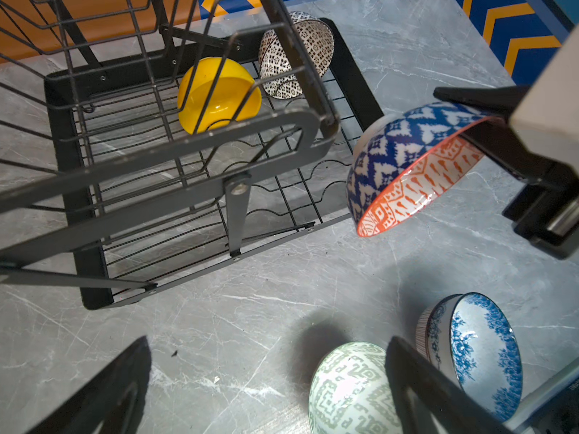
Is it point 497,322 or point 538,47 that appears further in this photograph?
point 538,47

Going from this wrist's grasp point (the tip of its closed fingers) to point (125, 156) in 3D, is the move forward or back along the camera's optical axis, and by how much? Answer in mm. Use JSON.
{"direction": "back", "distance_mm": 30}

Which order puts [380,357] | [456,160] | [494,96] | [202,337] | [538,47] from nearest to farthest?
[494,96] < [456,160] < [202,337] < [380,357] < [538,47]

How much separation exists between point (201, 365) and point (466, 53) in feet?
2.328

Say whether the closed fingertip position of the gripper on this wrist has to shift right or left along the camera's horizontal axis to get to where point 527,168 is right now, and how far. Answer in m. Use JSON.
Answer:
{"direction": "right", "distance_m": 0.134}

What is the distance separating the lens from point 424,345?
299mm

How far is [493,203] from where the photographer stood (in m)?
0.439

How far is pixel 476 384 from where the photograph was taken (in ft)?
1.036

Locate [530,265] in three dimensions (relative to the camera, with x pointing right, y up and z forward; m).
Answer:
(0.381, -0.071, 0.423)

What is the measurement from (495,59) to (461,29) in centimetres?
9.1

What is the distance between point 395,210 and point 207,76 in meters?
0.239

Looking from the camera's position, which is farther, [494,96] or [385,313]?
[385,313]

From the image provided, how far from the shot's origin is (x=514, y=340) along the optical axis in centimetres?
31.4

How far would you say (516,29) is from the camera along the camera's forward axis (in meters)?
0.548

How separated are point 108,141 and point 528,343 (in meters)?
0.673

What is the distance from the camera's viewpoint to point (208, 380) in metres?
0.292

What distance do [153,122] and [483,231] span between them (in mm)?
546

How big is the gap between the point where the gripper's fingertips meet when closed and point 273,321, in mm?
242

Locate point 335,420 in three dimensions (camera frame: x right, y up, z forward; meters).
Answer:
(0.052, -0.224, 0.296)

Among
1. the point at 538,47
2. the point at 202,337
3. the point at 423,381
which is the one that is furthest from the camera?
the point at 538,47

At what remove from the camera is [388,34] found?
1.619 feet

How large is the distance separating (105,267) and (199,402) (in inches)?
7.42

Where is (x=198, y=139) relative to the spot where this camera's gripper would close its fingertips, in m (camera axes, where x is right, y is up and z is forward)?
(-0.018, 0.070, -0.026)

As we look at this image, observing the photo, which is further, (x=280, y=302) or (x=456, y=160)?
(x=280, y=302)

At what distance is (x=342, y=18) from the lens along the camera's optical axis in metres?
0.482

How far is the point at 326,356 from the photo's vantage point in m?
0.319

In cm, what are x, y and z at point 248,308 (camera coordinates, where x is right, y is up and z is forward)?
(-5.7, -11.3, 32.0)
